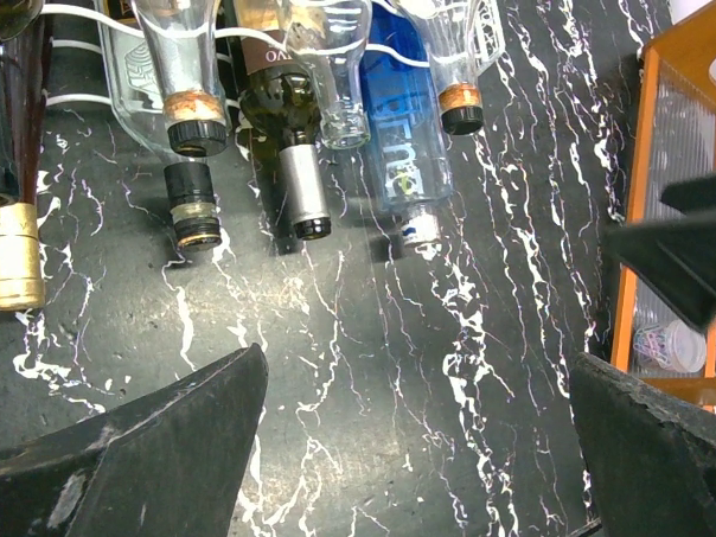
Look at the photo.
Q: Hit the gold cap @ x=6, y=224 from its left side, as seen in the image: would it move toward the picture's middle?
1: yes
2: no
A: 1
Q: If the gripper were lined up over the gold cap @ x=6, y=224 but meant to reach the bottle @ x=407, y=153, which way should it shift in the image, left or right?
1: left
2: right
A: 2
